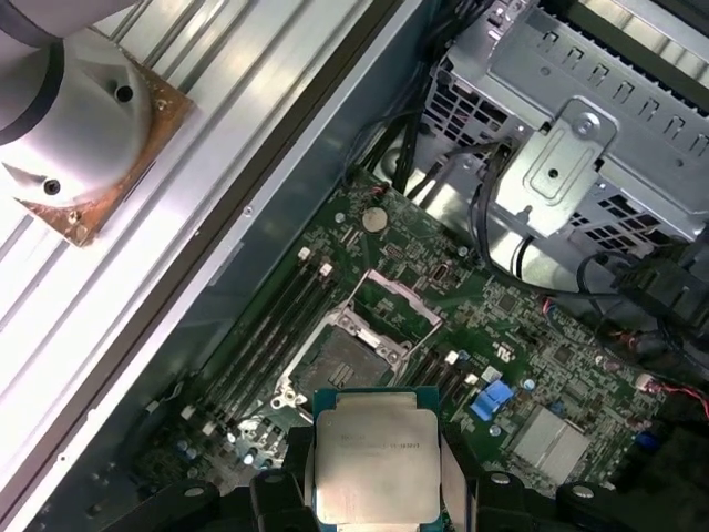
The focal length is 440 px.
Judging by eye, the surface at [447, 481] is 13.5 cm from the camera.
The distance of the surface at [43, 459] from the surface at [356, 328] is about 20.6 cm.
The surface at [484, 144] and the surface at [447, 481] sit about 26.2 cm from each other.
